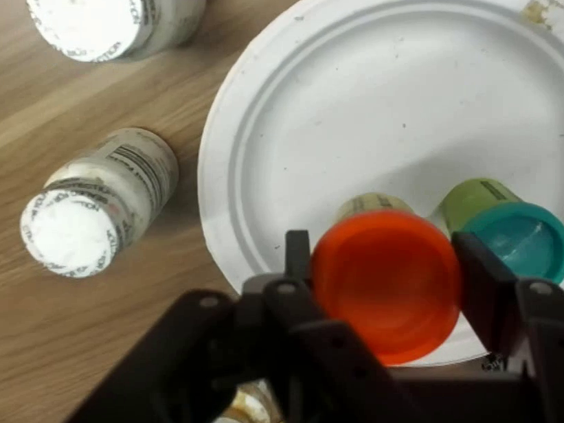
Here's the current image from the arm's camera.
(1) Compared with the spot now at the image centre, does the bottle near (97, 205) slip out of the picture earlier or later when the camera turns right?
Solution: earlier
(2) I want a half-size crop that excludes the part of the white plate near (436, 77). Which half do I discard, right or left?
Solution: right
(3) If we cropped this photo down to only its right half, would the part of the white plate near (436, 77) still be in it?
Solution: yes
